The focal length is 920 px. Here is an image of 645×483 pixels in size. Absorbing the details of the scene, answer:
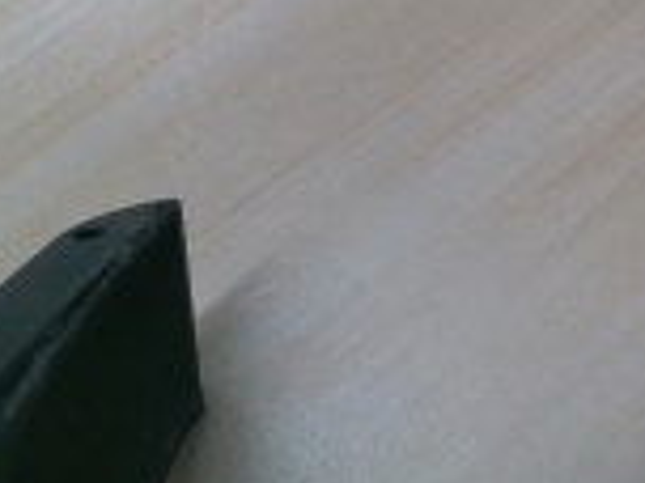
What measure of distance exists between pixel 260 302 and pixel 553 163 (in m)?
0.04

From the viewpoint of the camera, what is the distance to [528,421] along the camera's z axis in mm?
99

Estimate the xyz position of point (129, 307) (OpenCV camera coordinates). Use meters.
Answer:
(-0.015, 0.005, 0.078)

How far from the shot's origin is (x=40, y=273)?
7.8 centimetres

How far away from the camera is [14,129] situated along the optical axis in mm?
125

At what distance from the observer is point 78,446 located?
69 millimetres

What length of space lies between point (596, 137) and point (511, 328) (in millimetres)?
28

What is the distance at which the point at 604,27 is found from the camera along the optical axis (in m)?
0.12

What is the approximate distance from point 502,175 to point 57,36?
2.55 inches

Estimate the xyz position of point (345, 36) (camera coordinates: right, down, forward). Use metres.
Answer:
(0.004, -0.028, 0.125)

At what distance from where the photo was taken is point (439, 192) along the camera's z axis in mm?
113

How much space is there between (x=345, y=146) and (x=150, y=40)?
0.107ft

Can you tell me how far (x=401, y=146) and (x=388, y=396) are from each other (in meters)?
0.03

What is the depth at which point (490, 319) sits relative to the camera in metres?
0.10

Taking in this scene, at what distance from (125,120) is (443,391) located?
0.06 meters

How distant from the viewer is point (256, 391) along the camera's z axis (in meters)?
0.10

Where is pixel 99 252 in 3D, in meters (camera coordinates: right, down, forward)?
(-0.018, 0.001, 0.079)

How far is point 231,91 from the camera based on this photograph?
4.87 inches
